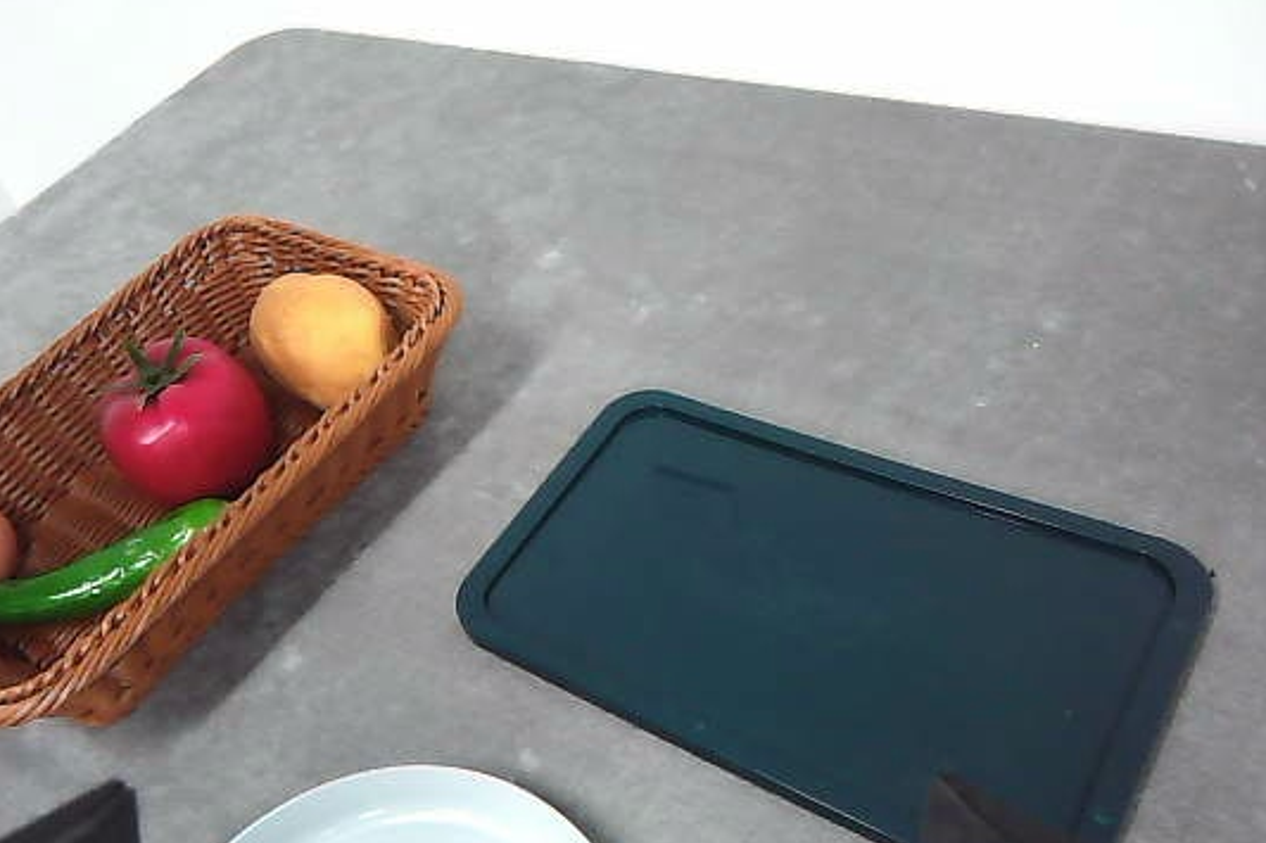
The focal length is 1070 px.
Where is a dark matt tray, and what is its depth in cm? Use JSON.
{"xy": [851, 628], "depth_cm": 42.1}
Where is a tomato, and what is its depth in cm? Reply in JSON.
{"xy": [186, 428], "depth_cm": 48.4}
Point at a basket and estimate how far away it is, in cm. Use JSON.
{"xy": [22, 452], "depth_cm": 54.7}
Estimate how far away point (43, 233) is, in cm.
76.0
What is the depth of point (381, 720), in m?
0.45
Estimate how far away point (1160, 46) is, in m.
0.55
